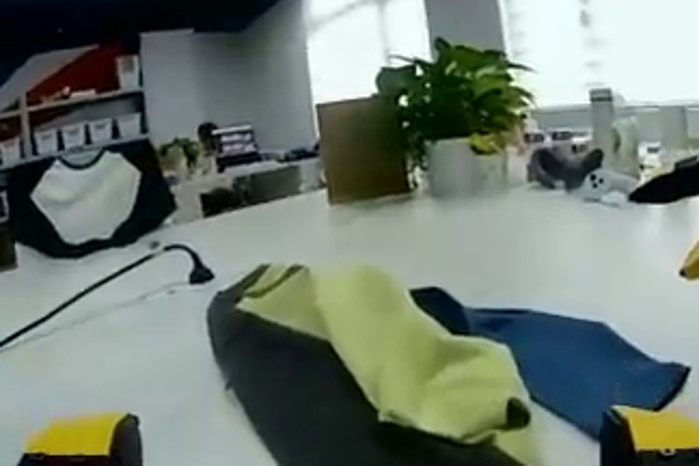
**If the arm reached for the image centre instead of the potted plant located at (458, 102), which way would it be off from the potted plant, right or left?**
Left.

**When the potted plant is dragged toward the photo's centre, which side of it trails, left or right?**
Right.

